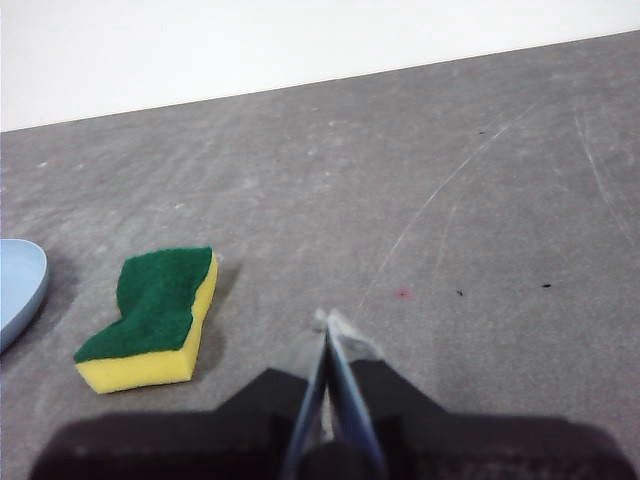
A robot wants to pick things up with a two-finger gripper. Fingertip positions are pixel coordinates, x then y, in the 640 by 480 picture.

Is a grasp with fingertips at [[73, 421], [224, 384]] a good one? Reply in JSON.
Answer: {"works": false, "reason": "slips"}

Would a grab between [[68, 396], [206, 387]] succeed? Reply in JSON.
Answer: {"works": false, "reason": "off_balance"}

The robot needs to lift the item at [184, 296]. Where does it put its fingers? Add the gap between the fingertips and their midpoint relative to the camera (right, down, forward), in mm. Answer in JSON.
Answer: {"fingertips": [[117, 313], [233, 283]], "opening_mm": 85, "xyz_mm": [-110, 43, 326]}

